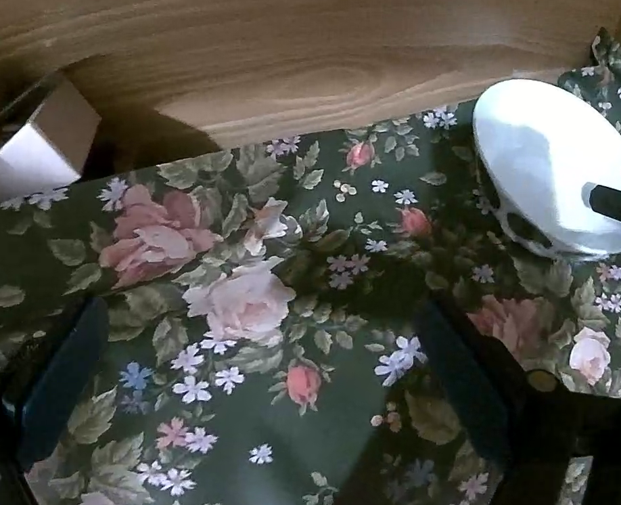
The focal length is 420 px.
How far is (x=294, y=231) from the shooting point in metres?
0.25

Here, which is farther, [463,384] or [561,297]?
[561,297]

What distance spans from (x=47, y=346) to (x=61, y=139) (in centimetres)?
10.9

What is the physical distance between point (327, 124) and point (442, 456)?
0.21 m

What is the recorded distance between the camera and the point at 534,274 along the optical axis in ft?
0.77

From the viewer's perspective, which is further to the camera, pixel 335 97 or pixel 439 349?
pixel 335 97

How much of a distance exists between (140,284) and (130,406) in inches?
2.57

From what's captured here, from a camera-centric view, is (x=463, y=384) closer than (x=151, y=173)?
Yes

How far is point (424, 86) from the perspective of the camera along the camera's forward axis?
0.27m

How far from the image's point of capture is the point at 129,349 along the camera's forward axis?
192 millimetres

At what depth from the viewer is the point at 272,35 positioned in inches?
7.91

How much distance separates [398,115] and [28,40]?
243mm

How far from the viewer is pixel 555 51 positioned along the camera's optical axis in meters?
0.28

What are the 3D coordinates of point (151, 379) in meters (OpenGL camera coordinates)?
(-0.074, -0.064, -0.185)

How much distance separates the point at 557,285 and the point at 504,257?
0.04 metres

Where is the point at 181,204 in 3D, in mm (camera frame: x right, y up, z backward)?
(-62, 23, -193)

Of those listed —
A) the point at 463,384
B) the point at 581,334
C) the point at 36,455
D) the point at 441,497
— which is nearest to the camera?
the point at 36,455

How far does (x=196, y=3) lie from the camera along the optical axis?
0.559 ft

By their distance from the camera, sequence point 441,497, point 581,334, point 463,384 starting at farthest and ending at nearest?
point 581,334, point 441,497, point 463,384

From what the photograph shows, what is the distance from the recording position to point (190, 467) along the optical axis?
0.17 meters

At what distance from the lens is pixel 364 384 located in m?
0.20

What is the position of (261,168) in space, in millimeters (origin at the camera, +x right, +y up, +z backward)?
(-27, 46, -227)

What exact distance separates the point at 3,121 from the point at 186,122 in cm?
11.5
